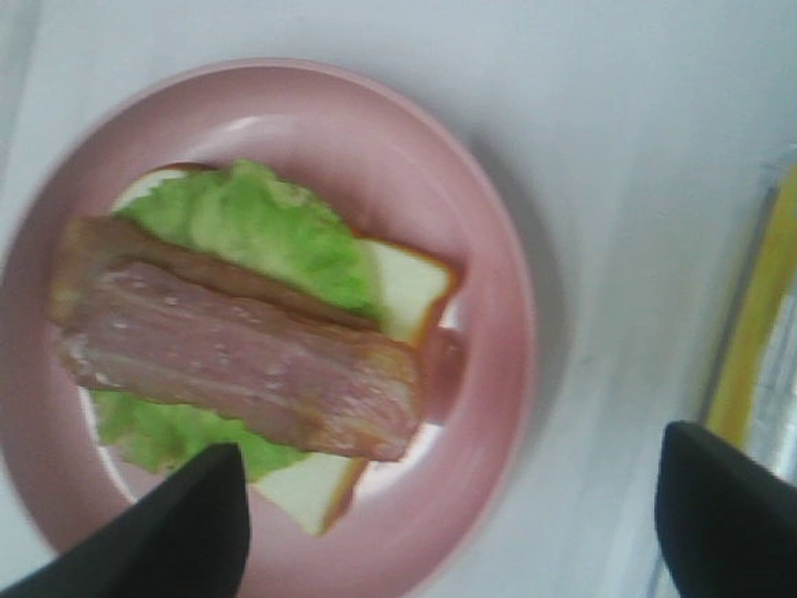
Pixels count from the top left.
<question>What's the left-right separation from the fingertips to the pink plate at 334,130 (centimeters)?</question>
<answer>About 3.6 centimeters left, I think.</answer>
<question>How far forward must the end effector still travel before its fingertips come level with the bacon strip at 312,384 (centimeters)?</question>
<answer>10.5 centimeters from the fingertips.</answer>
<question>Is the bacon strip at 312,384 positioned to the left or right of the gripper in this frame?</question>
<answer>Left for the bacon strip at 312,384.</answer>
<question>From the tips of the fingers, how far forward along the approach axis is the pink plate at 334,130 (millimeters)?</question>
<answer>It's 160 millimeters.</answer>
